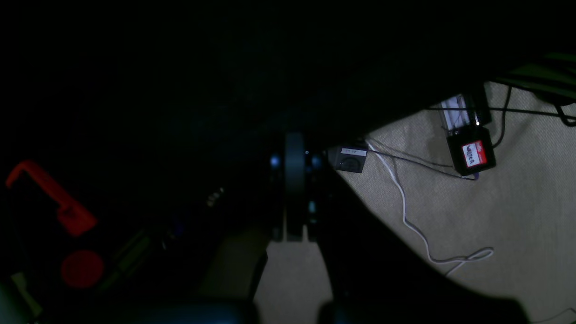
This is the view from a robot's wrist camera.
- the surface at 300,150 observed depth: 9.2 centimetres.
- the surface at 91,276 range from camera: 14.7 centimetres.
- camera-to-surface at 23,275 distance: 13.8 centimetres.
